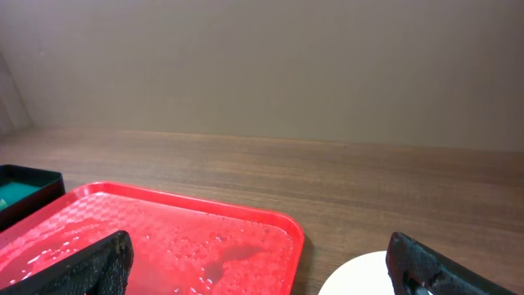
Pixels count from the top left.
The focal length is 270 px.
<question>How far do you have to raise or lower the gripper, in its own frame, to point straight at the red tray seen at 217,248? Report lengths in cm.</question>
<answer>19 cm down.</answer>
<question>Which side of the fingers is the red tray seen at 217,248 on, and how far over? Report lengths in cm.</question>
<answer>5 cm to the left.</answer>
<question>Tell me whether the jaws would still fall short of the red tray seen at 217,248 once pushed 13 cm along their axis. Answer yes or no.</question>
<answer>Yes.</answer>
